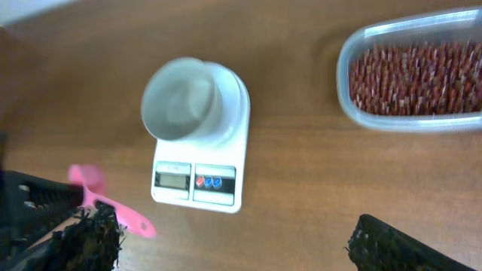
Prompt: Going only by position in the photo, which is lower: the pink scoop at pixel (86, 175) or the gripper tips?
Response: The gripper tips.

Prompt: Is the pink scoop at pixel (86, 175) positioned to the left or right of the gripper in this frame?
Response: left

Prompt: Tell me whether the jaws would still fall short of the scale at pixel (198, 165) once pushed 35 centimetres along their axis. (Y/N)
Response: N.

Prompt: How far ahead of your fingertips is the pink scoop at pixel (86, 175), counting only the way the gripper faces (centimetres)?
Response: 13.8

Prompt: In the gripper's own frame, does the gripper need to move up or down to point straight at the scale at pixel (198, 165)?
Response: down

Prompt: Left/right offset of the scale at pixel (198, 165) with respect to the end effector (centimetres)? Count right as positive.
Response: -6.2

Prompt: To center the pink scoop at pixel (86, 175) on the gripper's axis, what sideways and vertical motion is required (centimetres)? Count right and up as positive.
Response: (-15.8, -7.1)

